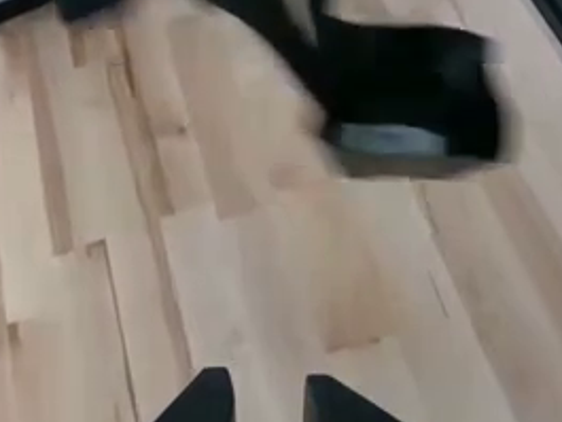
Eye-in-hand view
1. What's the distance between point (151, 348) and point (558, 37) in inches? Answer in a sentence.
The distance separating point (151, 348) and point (558, 37) is roughly 14.6 in.
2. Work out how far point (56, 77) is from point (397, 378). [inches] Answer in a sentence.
Point (56, 77) and point (397, 378) are 15.7 in apart.
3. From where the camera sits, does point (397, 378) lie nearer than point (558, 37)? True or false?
True.
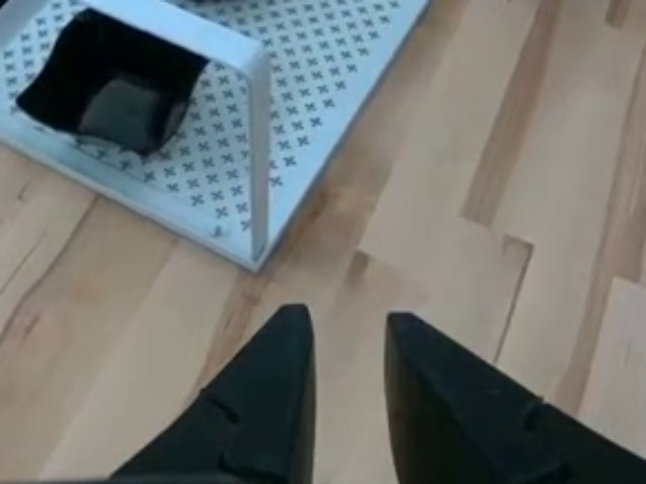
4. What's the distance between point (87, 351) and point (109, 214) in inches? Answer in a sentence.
The distance separating point (87, 351) and point (109, 214) is roughly 3.1 in.
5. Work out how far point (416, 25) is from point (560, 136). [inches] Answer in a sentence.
Point (416, 25) and point (560, 136) are 4.6 in apart.
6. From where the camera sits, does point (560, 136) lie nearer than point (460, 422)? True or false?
False.
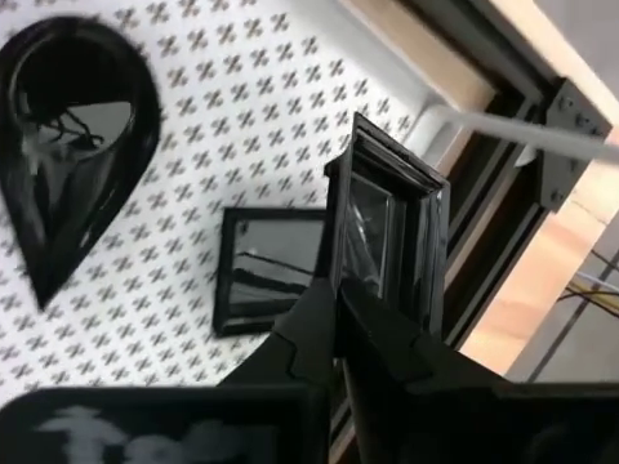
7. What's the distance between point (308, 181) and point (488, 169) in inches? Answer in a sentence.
The distance separating point (308, 181) and point (488, 169) is roughly 3.9 in.
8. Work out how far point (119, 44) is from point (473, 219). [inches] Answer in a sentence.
Point (119, 44) and point (473, 219) are 7.6 in apart.
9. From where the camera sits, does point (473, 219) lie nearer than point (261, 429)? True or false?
False.
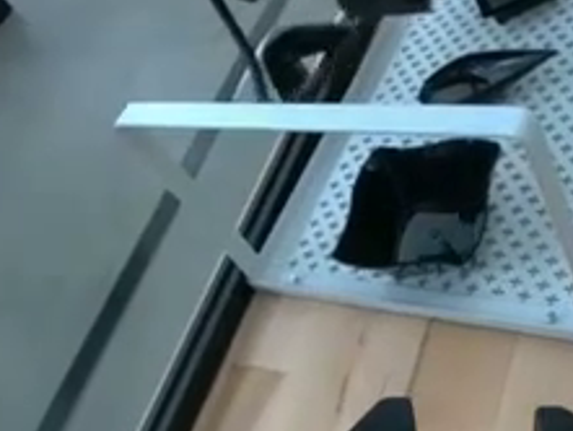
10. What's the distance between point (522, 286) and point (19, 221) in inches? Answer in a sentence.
The distance separating point (522, 286) and point (19, 221) is roughly 85.1 in.
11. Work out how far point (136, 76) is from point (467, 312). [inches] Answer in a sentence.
Point (136, 76) and point (467, 312) are 89.9 in apart.
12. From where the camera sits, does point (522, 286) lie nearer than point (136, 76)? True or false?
True.
